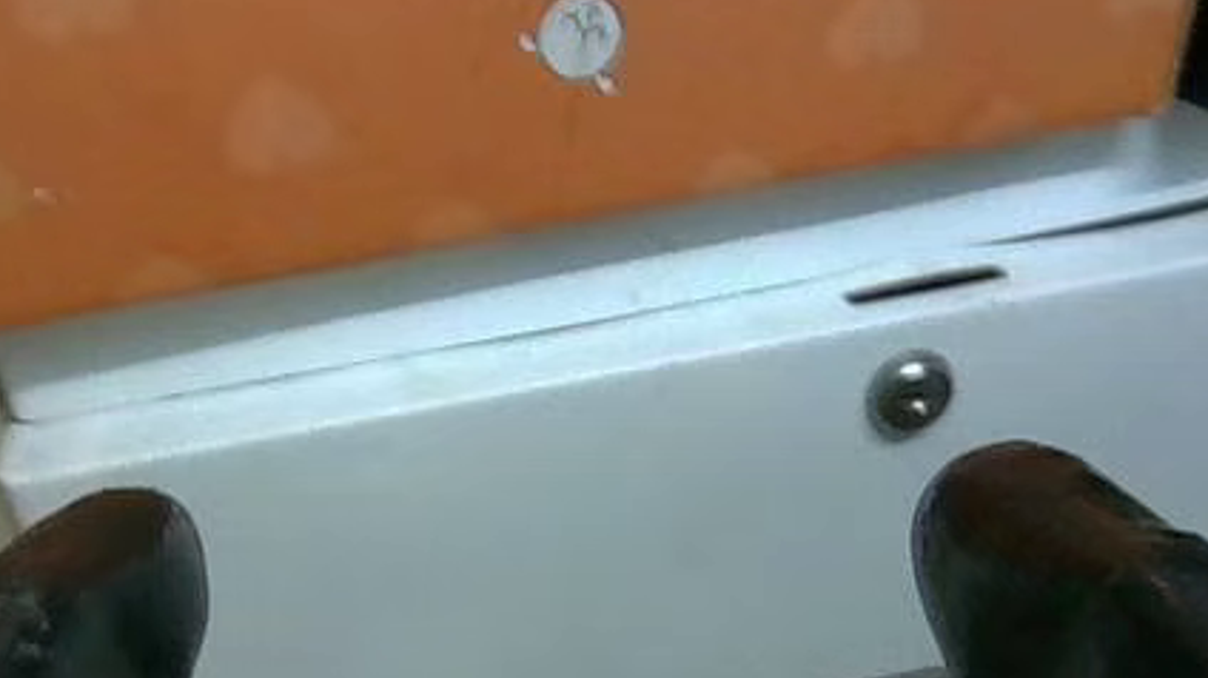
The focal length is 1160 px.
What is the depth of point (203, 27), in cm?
21.3
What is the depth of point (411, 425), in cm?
25.7
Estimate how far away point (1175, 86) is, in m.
0.246
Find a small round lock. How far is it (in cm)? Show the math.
Location: (907, 394)
Endpoints: (868, 410), (952, 382)
Apparent size = √((952 - 868)² + (410 - 382)²) = 89 px
Physical size ≈ 2.0 cm
Depth = focal length · physical size / apparent size = 1160 · 2.0 / 89 = 26.1 cm
